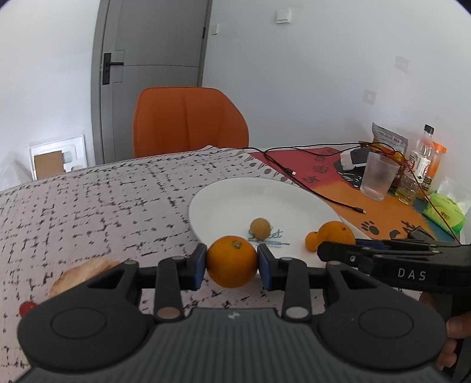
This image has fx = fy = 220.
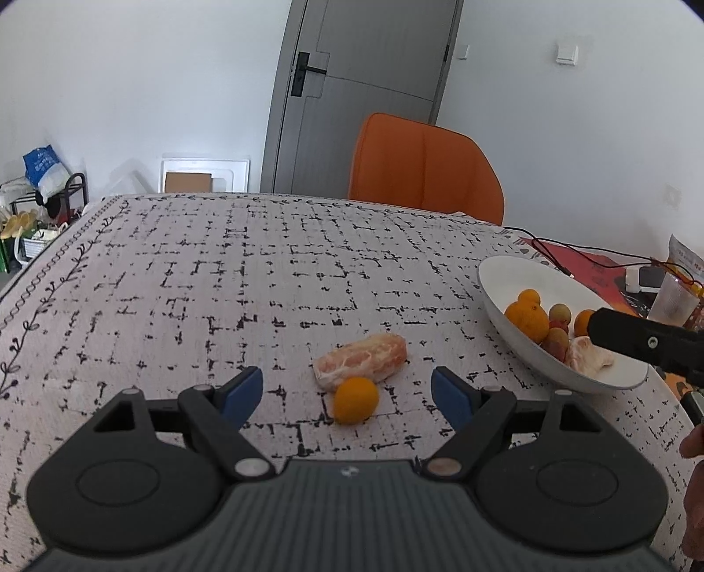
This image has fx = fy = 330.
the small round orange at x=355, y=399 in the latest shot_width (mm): 25
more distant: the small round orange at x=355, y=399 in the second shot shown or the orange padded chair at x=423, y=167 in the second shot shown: orange padded chair
